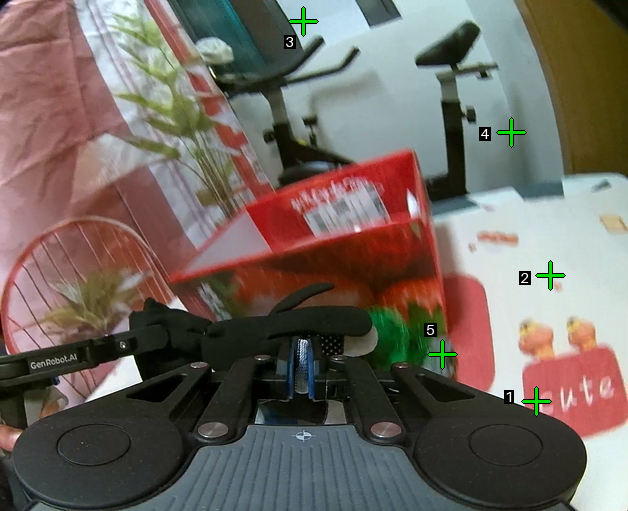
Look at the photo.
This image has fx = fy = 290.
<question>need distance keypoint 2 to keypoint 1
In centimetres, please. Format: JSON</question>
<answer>{"answer_cm": 15.1}</answer>
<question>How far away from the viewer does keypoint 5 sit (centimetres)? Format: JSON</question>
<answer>{"answer_cm": 20.0}</answer>
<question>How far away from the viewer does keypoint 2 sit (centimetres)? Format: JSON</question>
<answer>{"answer_cm": 22.8}</answer>
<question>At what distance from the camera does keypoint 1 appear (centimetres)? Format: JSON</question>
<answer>{"answer_cm": 14.9}</answer>
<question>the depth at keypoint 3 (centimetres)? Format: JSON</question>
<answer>{"answer_cm": 96.7}</answer>
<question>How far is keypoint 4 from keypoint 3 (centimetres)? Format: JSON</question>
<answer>{"answer_cm": 101.0}</answer>
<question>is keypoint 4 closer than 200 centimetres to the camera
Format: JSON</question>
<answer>{"answer": true}</answer>
